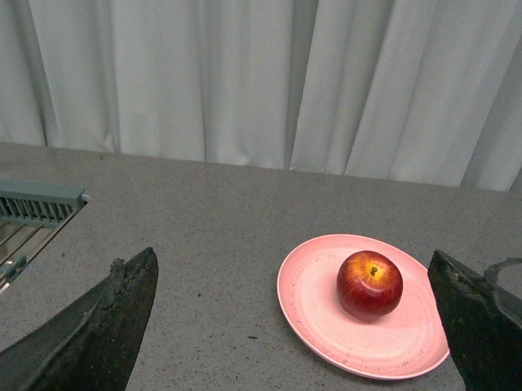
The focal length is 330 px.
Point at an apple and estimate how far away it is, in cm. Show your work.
Pixel: (369, 283)
Endpoints: (344, 309), (391, 262)
Size in the image = sqrt((391 - 344)**2 + (309 - 262)**2) = 66 px
Actual size ~ 8.3 cm
Depth = focal length * actual size / size in the image = 330 * 8.3 / 66 = 41.5 cm
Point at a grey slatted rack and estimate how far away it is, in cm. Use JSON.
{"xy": [33, 204], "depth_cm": 64.2}
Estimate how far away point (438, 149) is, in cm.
69.0
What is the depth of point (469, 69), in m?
0.603
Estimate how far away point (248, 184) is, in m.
0.689
